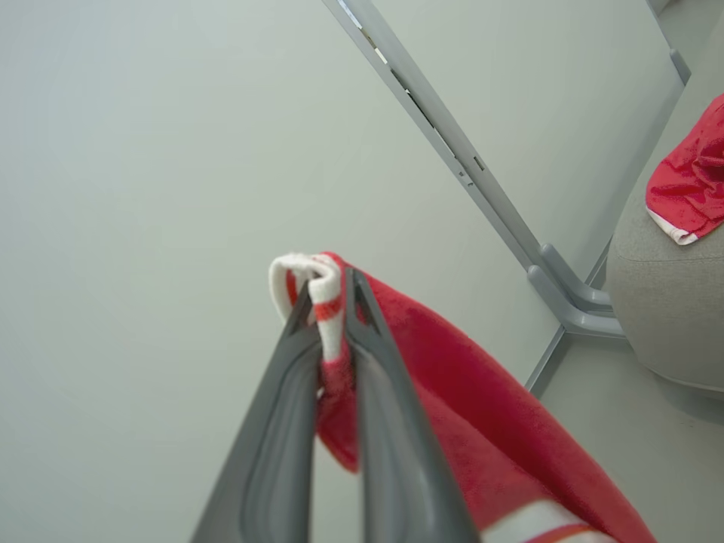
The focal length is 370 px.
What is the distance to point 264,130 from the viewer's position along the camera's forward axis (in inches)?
23.06

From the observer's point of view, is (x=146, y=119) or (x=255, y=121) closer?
(x=146, y=119)

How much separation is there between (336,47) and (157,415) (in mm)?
678

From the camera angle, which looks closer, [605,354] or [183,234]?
[183,234]

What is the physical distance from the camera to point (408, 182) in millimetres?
730

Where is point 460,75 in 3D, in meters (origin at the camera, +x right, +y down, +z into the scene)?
(0.209, -0.417, 0.810)

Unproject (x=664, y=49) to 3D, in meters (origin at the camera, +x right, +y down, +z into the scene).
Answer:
(0.935, -0.686, 1.186)

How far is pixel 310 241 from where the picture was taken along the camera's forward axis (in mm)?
632

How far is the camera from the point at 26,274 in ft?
1.384

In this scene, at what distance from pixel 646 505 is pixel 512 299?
0.423 metres

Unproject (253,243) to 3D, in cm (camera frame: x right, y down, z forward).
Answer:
(-17.4, -4.6, 58.1)

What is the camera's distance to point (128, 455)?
48.7cm

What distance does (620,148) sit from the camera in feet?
3.446

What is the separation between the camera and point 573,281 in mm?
909

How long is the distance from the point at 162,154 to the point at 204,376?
0.339 m

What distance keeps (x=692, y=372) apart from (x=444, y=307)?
0.386 meters

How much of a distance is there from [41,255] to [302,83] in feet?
1.549

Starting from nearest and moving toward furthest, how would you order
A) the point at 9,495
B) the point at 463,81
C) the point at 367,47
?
the point at 9,495 < the point at 367,47 < the point at 463,81

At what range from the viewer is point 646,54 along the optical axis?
1.138 m

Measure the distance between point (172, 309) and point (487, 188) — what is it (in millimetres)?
674

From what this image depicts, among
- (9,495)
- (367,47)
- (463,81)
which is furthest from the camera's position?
(463,81)

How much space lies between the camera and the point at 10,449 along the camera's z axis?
41.6 centimetres
